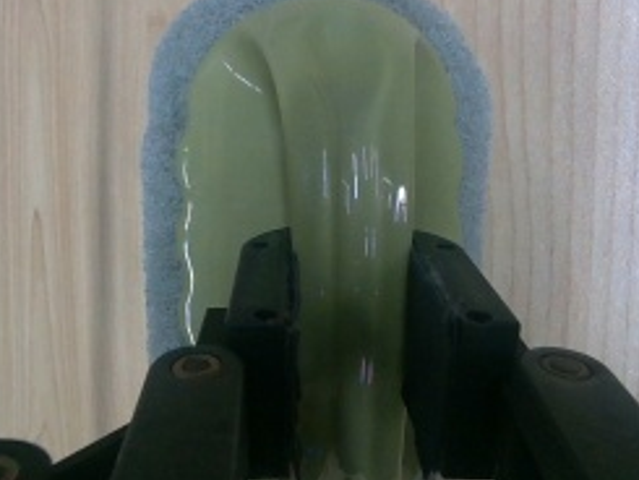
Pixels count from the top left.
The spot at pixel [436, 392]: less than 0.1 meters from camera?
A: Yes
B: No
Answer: A
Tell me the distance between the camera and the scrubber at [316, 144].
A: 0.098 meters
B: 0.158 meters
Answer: A
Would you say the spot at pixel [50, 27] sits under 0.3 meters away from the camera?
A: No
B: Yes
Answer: B
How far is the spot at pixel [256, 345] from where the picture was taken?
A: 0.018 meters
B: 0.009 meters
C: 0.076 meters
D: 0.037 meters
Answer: C
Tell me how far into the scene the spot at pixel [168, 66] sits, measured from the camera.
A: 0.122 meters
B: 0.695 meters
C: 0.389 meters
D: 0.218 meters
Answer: A
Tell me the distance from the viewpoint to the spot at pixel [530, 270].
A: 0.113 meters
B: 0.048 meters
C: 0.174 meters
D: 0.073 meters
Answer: C
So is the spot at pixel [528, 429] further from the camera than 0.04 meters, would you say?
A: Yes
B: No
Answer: A
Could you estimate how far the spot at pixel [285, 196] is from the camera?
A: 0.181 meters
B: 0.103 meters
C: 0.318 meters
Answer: B
